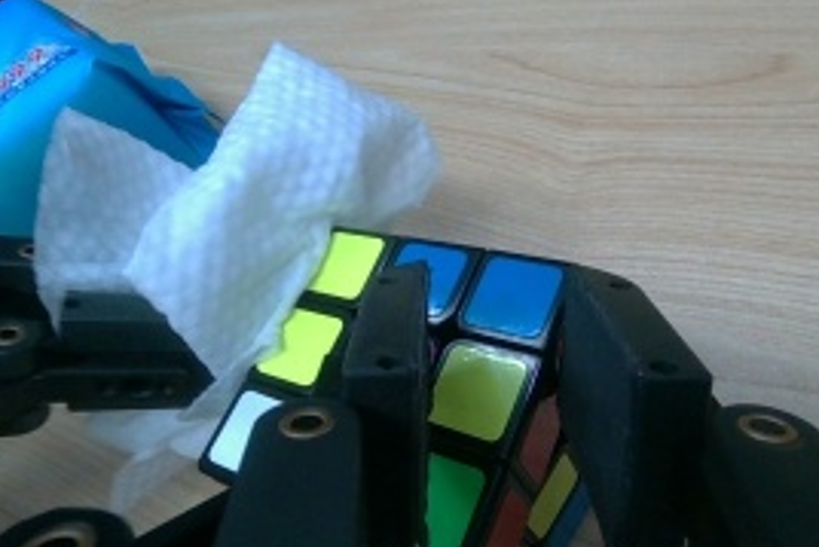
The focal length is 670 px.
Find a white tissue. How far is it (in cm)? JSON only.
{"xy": [203, 239], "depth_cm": 12.6}
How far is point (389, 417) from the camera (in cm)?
7.2
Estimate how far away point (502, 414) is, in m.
0.094
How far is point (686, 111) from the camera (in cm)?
19.6
